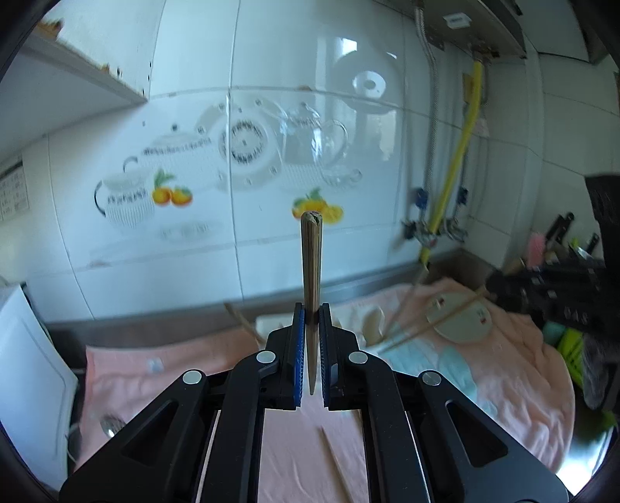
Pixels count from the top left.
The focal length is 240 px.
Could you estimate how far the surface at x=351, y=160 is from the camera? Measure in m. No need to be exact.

0.40m

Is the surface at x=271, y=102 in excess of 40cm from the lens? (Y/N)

N

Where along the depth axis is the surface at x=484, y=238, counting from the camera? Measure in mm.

576mm

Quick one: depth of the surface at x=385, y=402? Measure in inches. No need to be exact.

2in

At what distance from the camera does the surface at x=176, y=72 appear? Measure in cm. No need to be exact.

23cm

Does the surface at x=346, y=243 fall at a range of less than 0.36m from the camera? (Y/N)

N

